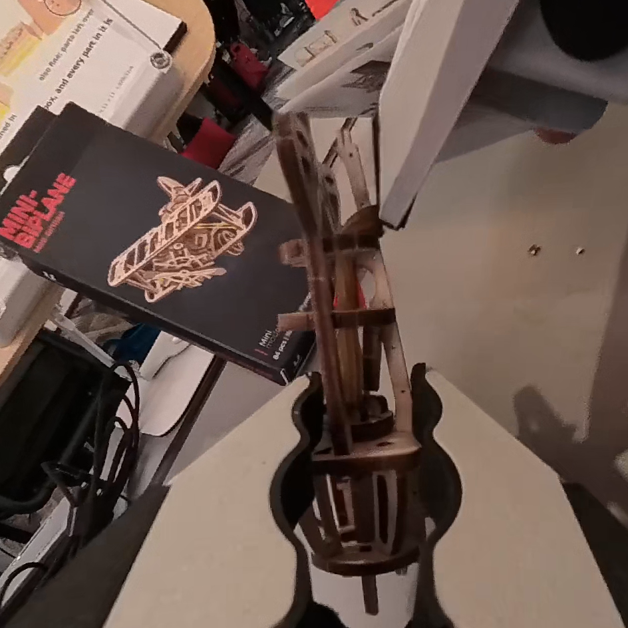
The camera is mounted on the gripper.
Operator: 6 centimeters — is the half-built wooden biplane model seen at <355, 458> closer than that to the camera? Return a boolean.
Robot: False
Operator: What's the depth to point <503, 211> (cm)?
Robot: It's 24.8 centimeters away.
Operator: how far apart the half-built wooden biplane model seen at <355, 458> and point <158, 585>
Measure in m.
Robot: About 0.057 meters apart.
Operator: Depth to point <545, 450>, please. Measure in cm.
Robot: That's 15.4 centimeters.
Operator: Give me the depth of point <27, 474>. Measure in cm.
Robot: Depth: 149.2 centimeters.
